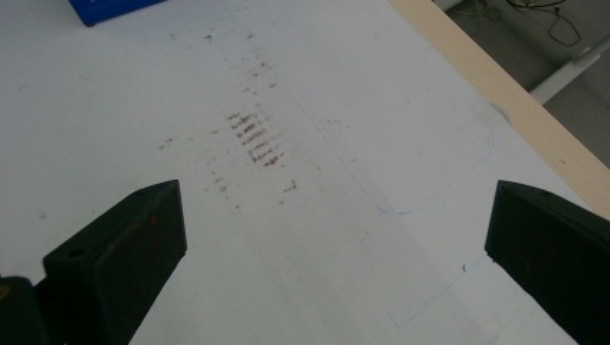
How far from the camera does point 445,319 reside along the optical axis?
27.3cm

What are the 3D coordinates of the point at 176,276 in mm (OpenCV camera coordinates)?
(-108, 89, 263)

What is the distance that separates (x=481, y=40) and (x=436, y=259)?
1.560 metres

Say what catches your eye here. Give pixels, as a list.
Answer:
- box [108, 10]

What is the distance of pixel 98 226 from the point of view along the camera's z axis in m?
0.068

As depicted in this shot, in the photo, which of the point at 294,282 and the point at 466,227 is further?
the point at 466,227

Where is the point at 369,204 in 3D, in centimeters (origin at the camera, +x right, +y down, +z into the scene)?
(6.3, 3.2, 30.9)

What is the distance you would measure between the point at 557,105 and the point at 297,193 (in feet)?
5.244

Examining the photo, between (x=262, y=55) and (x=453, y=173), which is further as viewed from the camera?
(x=262, y=55)

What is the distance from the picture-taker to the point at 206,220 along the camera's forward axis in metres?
0.286

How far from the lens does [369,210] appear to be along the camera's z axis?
0.306 metres

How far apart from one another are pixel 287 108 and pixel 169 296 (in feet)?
0.704

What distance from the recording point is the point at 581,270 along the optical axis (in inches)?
2.66

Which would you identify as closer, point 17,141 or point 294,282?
point 294,282

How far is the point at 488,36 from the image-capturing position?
149.8cm

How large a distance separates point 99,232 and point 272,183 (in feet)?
0.792

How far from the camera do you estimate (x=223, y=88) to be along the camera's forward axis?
13.63 inches

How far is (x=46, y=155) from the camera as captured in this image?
0.969 ft
